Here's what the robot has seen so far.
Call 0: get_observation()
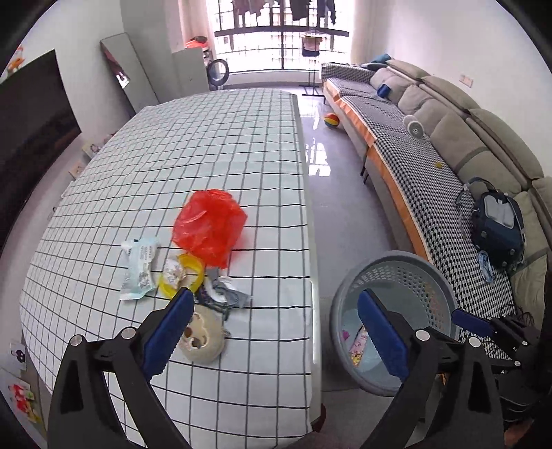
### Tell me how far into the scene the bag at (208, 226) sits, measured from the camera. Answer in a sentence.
From the lens, the bag at (208, 226) is about 11.5 inches away.

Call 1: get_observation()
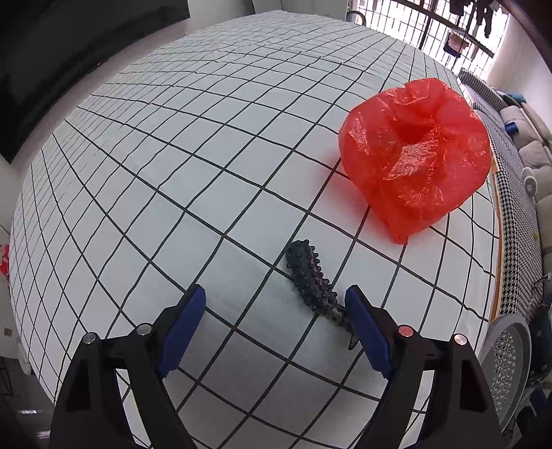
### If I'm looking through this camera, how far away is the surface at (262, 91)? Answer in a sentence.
The scene depth at the surface at (262, 91) is 8.5 inches.

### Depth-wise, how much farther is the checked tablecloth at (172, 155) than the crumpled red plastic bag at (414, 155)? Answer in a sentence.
From the viewpoint, the checked tablecloth at (172, 155) is farther than the crumpled red plastic bag at (414, 155) by approximately 2.8 inches.

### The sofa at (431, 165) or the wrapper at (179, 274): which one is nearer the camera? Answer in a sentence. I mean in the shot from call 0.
Of the sofa at (431, 165) and the wrapper at (179, 274), the one in front from the camera's view is the wrapper.

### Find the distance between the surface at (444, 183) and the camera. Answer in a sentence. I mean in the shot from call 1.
The surface at (444, 183) has a depth from the camera of 3.9 inches.

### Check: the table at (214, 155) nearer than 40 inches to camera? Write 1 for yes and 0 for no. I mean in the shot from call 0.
1

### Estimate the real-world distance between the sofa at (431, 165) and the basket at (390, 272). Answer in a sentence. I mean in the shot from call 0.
Measured point to point, the sofa at (431, 165) and the basket at (390, 272) are 39.7 inches apart.

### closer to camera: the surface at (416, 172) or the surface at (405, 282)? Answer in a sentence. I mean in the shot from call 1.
Of the surface at (405, 282) and the surface at (416, 172), the one nearer the lens is the surface at (416, 172).

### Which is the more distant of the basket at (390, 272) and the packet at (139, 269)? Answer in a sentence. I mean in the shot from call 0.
Of the basket at (390, 272) and the packet at (139, 269), the camera is farther from the basket.

